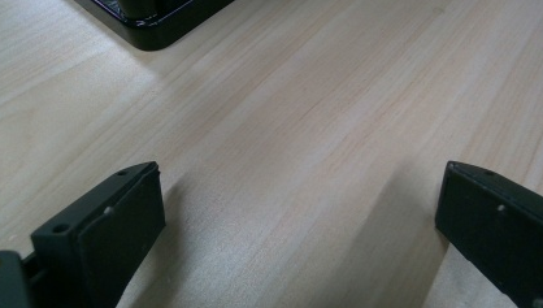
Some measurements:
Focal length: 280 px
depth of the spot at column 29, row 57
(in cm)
13.0
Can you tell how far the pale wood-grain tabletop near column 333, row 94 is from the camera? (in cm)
12.4
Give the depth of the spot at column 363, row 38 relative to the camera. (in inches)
5.4
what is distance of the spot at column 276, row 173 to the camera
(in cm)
10.8
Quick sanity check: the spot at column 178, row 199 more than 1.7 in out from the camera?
yes
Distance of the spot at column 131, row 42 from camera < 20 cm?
yes
